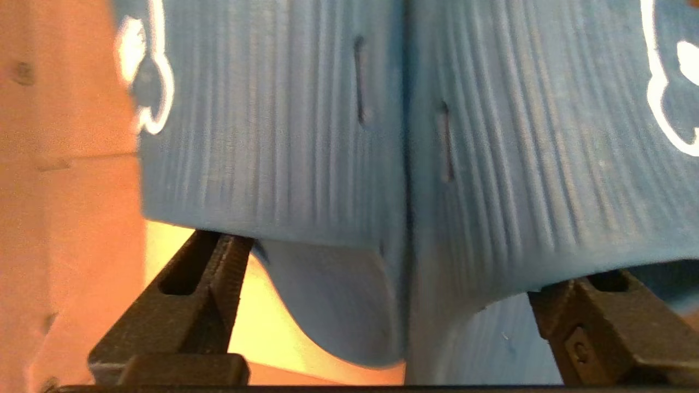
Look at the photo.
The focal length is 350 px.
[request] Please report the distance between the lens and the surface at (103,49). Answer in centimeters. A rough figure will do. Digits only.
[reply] 26
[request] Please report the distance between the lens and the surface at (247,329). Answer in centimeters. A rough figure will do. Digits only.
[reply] 27
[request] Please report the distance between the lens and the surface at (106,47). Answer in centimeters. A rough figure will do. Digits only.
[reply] 26
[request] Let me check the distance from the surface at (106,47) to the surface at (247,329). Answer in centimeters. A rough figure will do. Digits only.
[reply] 24
